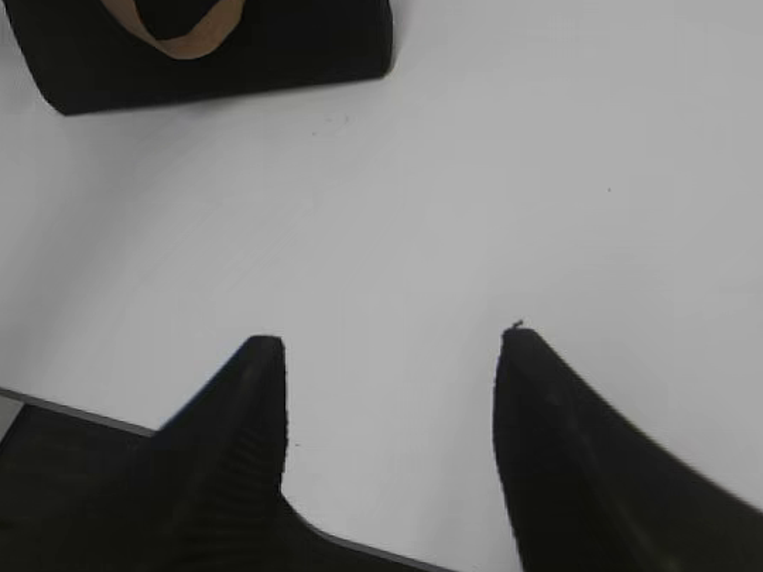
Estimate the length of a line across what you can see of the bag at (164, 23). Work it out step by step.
Real size ≈ 23.0 cm
Endpoints: (10, 23), (392, 23)
Apparent size = 392 - 10 = 382 px
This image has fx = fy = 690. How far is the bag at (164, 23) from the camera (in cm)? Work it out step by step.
Depth = focal length * real size / apparent size = 690 * 23.0 / 382 = 41.5 cm
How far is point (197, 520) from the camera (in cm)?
6.9
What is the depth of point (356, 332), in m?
0.324
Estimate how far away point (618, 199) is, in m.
0.345
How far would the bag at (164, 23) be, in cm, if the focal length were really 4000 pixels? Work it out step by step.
Depth = focal length * real size / apparent size = 4000 * 23.0 / 382 = 240.8 cm
